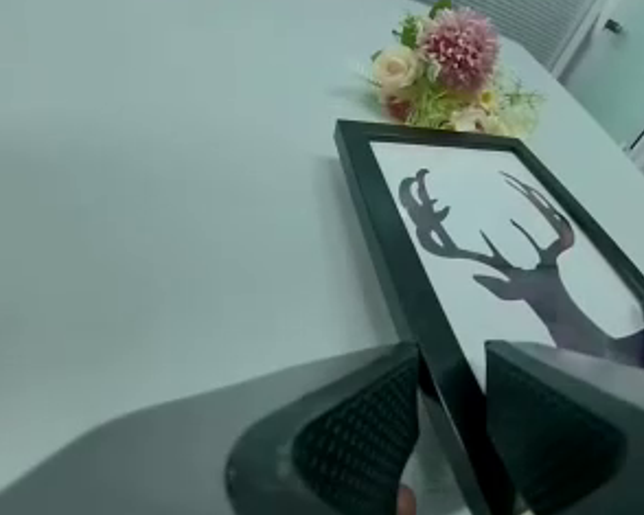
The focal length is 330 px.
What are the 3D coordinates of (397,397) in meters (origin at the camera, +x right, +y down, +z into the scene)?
(0.021, 0.045, 0.103)

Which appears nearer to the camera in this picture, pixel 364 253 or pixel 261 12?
pixel 364 253

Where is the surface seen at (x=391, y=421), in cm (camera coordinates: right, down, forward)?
(1.8, 5.1, 10.0)

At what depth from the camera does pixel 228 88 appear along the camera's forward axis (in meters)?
0.249

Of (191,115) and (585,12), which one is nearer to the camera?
(191,115)

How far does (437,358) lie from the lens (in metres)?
0.117

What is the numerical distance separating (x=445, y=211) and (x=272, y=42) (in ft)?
0.937

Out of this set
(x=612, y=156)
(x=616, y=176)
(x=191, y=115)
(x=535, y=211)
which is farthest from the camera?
(x=612, y=156)

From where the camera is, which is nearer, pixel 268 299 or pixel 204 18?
pixel 268 299

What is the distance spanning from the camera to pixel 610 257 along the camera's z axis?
13.5 cm

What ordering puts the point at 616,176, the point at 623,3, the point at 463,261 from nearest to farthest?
the point at 463,261
the point at 616,176
the point at 623,3

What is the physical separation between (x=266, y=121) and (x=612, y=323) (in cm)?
24.9

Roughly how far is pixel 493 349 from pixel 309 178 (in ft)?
0.485

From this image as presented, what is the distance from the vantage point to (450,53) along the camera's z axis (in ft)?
0.634

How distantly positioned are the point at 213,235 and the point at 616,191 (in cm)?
40.2

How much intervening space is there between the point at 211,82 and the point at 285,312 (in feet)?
0.654

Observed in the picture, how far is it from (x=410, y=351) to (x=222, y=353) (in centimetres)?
7.5

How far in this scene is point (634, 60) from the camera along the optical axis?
3.876ft

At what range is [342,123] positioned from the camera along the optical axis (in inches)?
6.93

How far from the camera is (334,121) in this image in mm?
247

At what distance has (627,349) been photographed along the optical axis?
115 millimetres

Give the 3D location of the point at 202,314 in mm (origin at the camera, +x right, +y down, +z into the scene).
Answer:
(-50, 24, 150)

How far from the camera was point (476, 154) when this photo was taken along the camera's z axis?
18.1 cm
